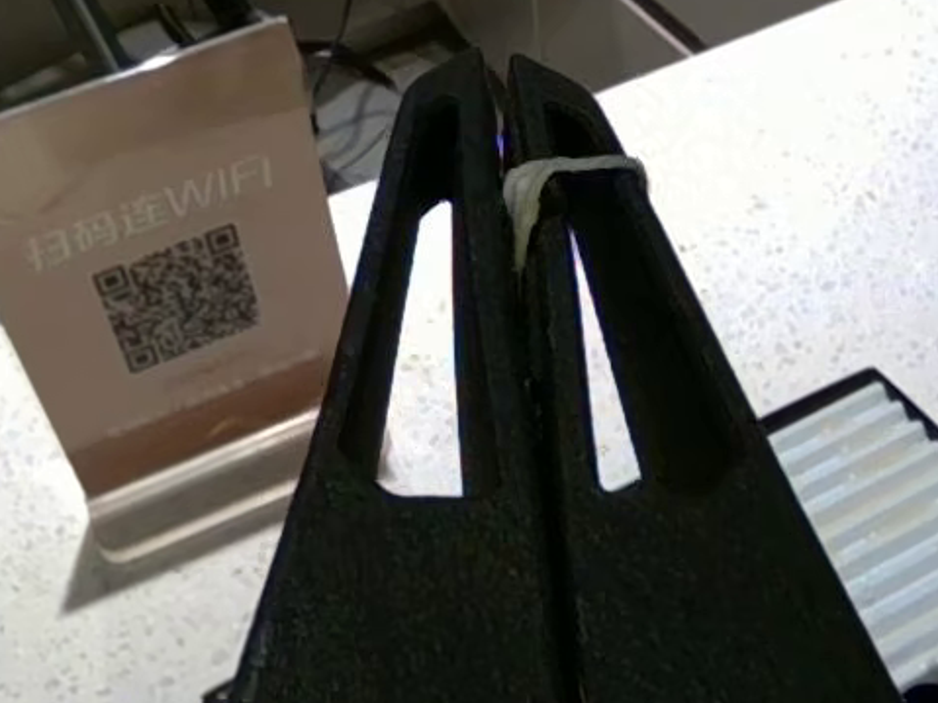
**Question:** Measure the width of the QR-code sign from the image. In centimeters, please. Return JSON.
**Answer:** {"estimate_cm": 4.4}

**Question:** How far is the QR-code sign from me, looking through this camera, in centimeters? Return JSON.
**Answer:** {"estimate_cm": 38.4}

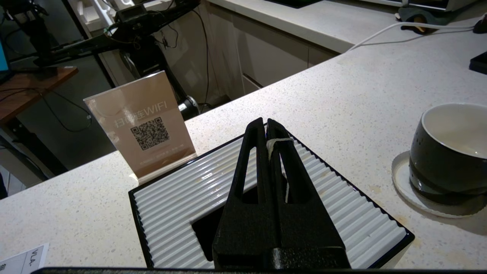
**Question:** How far is the cup from me, looking through this camera, in centimeters? Return JSON.
**Answer:** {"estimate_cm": 24.2}

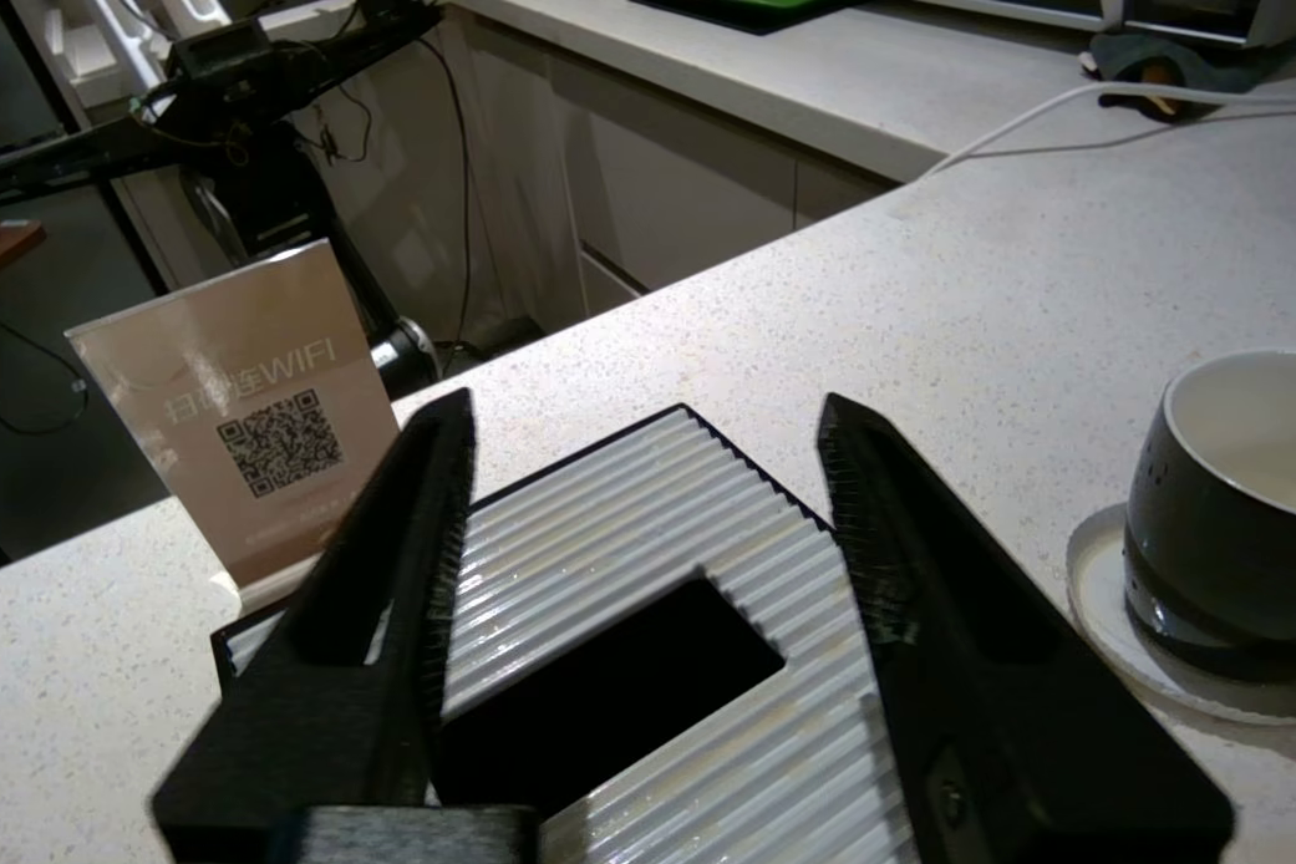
**Question:** How far is the QR-code sign from me, looking through this camera, in centimeters? Return JSON.
**Answer:** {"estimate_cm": 36.5}

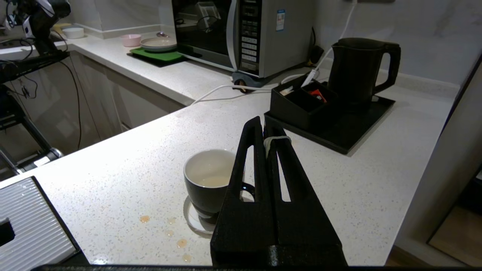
**Question:** How far is the cup near (208, 166) from me, looking through this camera, in centimeters? Return JSON.
**Answer:** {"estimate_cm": 39.7}

